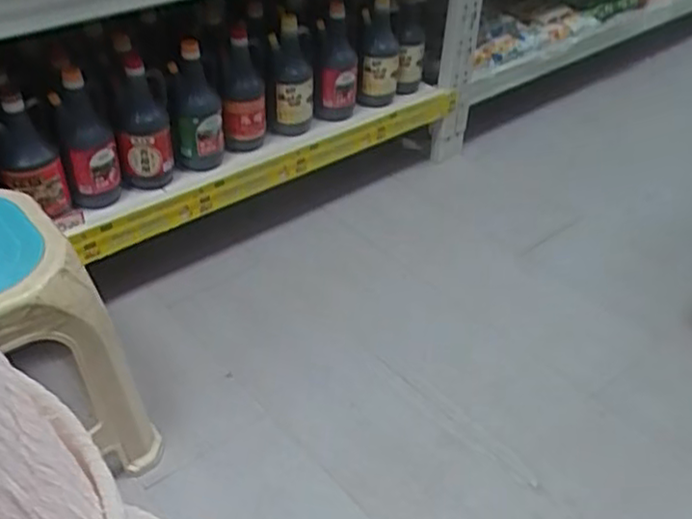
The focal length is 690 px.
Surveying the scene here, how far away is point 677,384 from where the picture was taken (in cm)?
108.0

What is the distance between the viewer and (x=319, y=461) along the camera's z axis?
967 mm

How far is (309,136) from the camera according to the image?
129.5cm

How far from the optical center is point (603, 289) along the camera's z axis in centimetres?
129.2

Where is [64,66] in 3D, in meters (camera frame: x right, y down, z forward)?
(-0.418, -0.287, 1.031)

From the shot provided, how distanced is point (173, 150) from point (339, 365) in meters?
0.460

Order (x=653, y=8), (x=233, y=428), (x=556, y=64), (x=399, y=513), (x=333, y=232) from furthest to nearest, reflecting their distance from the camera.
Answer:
(x=653, y=8)
(x=556, y=64)
(x=333, y=232)
(x=233, y=428)
(x=399, y=513)

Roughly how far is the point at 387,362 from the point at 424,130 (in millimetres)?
620

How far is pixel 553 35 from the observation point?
1.723m

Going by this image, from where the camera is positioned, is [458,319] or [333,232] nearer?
[458,319]

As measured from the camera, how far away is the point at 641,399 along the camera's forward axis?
104.3 cm

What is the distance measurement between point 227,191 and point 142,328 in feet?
0.870

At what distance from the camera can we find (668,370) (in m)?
1.114

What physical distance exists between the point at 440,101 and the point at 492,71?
190mm

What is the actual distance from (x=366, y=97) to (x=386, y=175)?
0.541 feet

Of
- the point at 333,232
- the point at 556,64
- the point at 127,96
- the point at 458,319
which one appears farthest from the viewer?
the point at 556,64

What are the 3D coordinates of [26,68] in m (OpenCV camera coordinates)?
(-0.488, -0.292, 1.060)

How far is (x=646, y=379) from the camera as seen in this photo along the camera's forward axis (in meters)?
1.081

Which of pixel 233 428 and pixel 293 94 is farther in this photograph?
pixel 293 94

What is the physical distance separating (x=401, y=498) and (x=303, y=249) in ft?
1.836

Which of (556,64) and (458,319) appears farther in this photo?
(556,64)

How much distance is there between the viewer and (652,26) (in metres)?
2.121

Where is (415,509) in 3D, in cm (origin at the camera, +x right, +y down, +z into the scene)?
(9.0, 32.3, 89.7)
